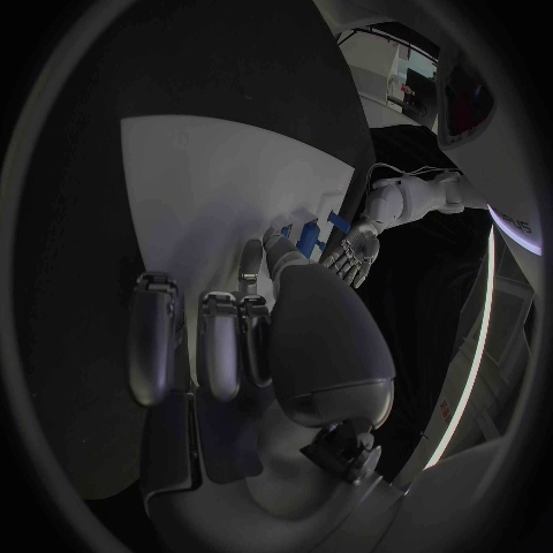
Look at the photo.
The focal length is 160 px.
In this photo, of the spot at [297, 201] and the spot at [212, 119], the one closer to the camera is the spot at [212, 119].
The camera depth at the spot at [196, 285] is 4.6 inches.
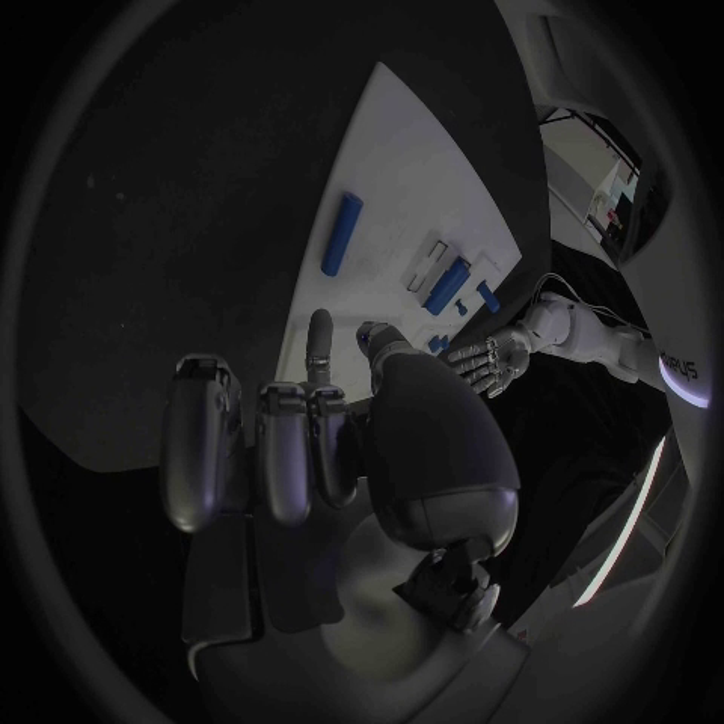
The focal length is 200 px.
The camera depth at the spot at [487, 216] is 7.4 inches.
